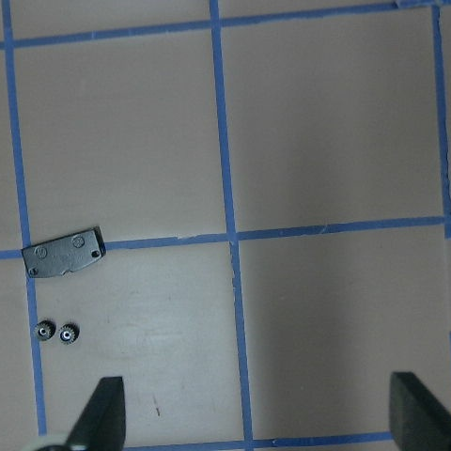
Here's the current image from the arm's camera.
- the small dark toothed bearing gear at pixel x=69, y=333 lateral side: Left.
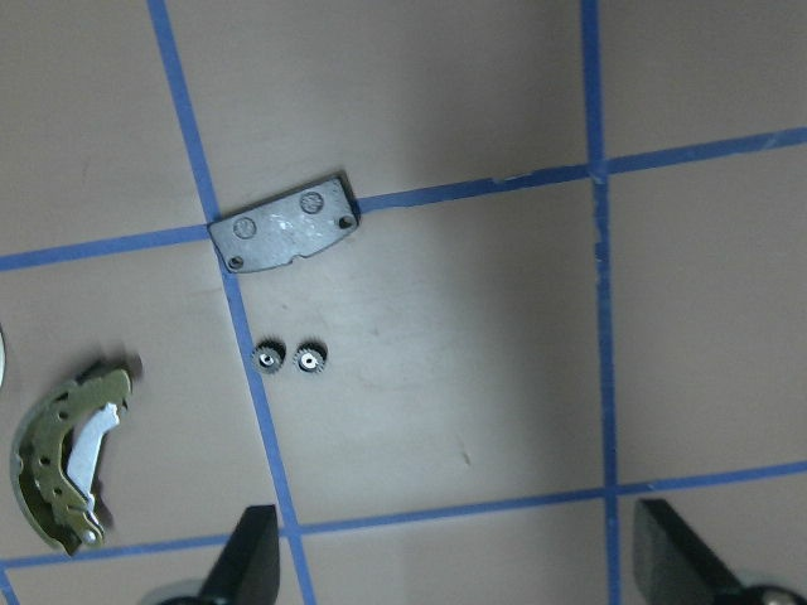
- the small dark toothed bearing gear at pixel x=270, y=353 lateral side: Left.
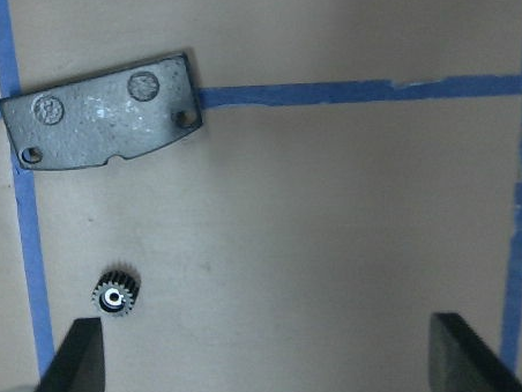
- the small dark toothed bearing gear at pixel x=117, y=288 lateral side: Left.
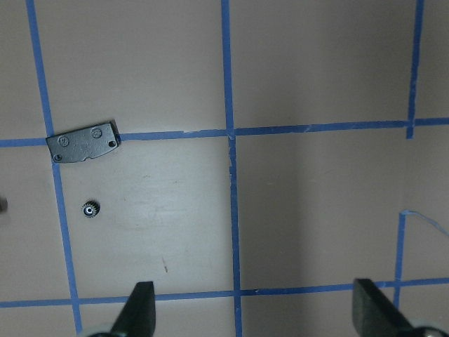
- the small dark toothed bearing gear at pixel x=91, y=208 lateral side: Left.
